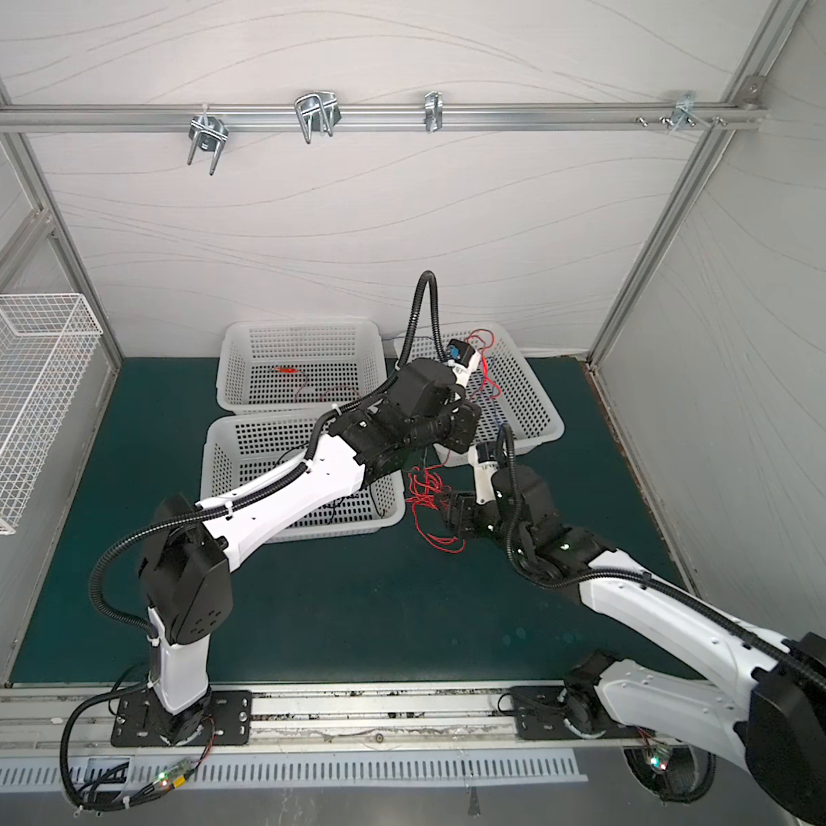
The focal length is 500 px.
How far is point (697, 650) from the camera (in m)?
0.48
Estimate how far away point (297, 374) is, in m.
1.21
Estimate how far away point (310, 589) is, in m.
0.91
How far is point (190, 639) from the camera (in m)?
0.48
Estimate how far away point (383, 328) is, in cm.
119.8
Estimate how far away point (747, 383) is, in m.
0.83
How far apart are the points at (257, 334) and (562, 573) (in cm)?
83.2
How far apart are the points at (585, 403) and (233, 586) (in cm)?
98.2
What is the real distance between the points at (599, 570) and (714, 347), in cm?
58.2
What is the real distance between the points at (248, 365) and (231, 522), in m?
0.78
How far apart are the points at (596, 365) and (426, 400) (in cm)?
88.8
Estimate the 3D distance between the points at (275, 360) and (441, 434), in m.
0.65
